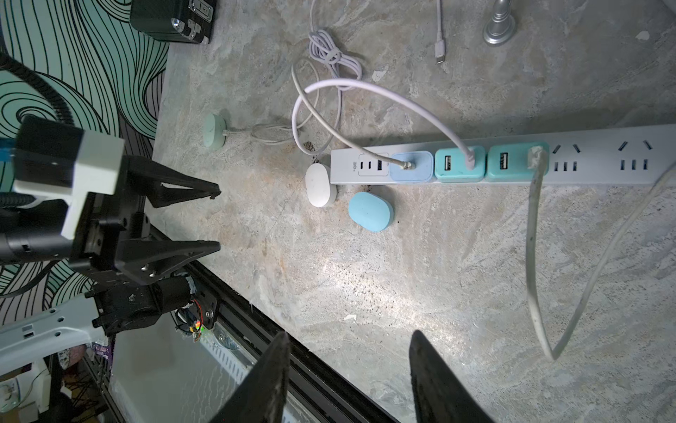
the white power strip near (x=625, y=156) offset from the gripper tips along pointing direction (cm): 13.2
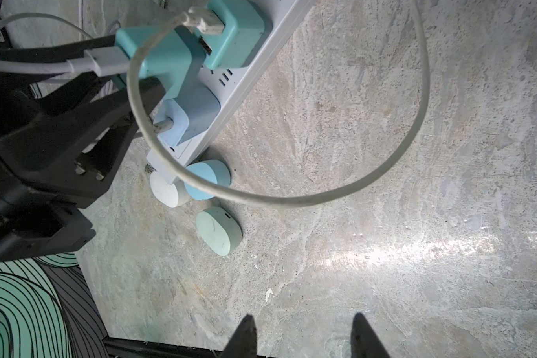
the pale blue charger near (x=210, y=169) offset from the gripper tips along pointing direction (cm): 19.7
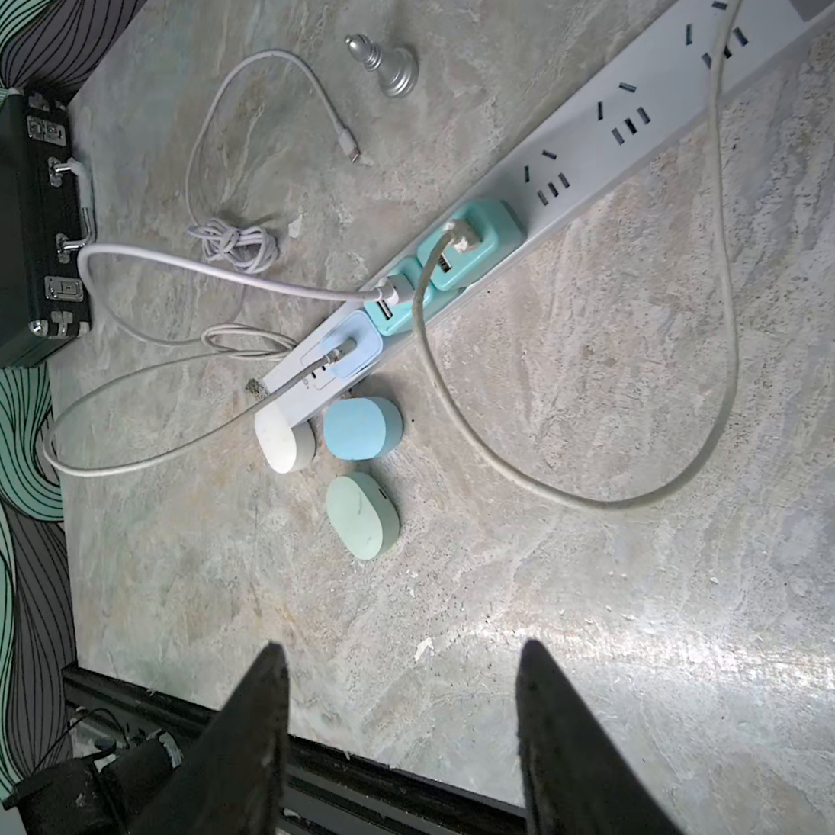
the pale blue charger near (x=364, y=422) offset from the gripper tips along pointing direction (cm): 23.9
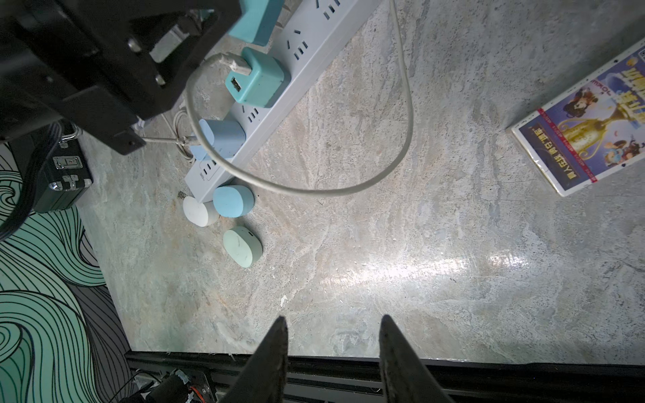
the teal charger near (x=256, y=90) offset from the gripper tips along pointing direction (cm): 16.8
